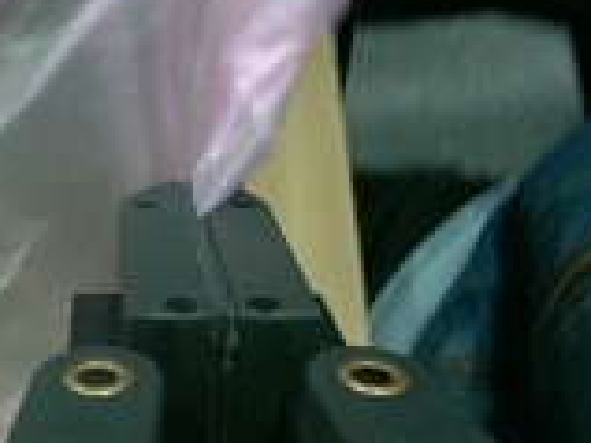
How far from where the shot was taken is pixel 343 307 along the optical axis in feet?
0.988

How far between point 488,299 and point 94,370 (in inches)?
10.88

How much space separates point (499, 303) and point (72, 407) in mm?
281

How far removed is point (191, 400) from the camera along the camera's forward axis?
8.7 cm

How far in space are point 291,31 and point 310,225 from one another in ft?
0.573

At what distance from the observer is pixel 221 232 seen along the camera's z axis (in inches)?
4.55

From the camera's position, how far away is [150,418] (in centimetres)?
6.8

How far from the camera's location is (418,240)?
1.527 ft

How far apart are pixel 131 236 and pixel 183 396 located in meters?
0.032

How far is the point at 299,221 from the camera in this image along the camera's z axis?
1.072 feet

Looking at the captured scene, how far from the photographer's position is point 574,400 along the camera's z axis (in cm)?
25.1

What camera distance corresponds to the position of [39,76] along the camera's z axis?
0.562ft

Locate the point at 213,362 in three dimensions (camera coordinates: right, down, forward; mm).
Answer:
(-9, 15, 87)

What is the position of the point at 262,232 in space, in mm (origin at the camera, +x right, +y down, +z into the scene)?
(-5, 2, 116)

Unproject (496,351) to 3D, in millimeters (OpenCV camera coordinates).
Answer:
(72, 48, 319)

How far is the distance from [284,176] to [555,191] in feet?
0.342

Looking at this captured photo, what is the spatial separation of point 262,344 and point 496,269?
0.275 metres

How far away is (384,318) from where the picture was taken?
1.264 ft
